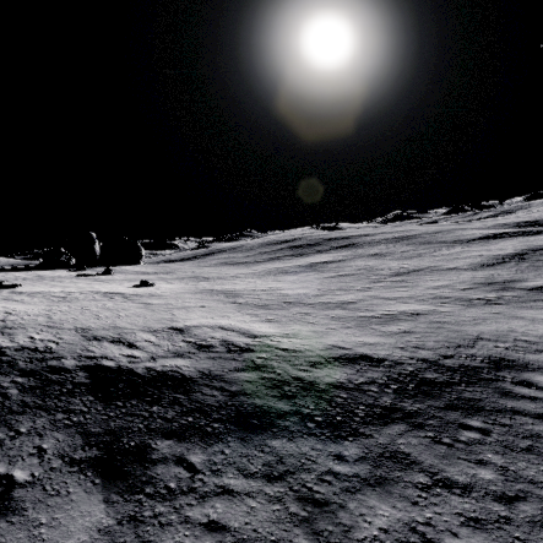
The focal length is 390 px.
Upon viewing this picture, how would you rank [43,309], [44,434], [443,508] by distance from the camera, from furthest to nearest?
1. [43,309]
2. [44,434]
3. [443,508]

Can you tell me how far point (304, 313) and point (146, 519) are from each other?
18.0 m

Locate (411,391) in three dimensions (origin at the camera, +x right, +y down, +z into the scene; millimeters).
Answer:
(5269, 4437, 14740)

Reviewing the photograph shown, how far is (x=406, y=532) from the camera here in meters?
8.91

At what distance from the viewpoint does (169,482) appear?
11399 mm

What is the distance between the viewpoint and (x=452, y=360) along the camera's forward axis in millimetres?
16782

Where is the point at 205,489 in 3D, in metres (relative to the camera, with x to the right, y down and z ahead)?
(-1.63, 5.57, 10.99)

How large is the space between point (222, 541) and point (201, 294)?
93.0 feet

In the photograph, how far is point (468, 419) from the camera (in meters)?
12.5

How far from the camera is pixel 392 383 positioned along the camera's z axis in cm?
1558

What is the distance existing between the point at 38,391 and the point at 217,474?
872 centimetres

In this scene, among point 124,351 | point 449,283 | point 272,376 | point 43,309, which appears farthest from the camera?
point 449,283

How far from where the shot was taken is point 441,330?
20.6m

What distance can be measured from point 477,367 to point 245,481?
34.1ft

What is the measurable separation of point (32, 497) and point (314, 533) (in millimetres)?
7128

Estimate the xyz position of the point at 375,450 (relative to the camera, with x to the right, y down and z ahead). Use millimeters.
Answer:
(3068, 5118, 11689)

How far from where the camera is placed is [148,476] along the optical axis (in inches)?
460

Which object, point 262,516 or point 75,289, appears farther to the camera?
point 75,289

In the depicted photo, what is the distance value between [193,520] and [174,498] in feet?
3.23

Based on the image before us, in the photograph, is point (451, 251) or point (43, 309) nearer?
point (43, 309)

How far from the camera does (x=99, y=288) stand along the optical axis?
41292mm

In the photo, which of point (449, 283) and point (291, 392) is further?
point (449, 283)

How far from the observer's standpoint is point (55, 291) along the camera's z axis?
3753 cm
